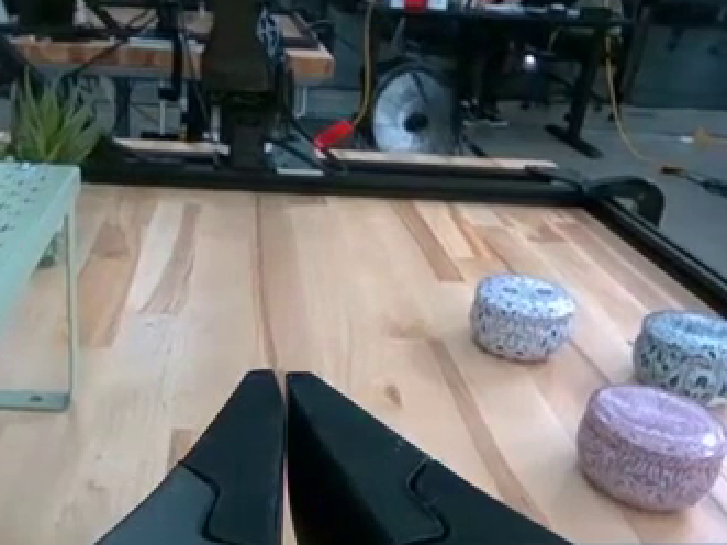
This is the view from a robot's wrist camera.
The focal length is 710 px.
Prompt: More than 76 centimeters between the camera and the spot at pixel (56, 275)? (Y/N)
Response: N

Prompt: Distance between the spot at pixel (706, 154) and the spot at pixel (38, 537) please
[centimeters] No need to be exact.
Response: 496

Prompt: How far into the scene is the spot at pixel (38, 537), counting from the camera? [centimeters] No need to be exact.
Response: 29

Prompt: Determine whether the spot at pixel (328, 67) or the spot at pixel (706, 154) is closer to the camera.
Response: spot at pixel (328, 67)

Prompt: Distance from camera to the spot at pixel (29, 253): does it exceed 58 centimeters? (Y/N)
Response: N

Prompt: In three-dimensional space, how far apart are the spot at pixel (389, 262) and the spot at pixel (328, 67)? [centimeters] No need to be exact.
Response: 112

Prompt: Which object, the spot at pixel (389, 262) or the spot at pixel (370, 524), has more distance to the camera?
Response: spot at pixel (389, 262)

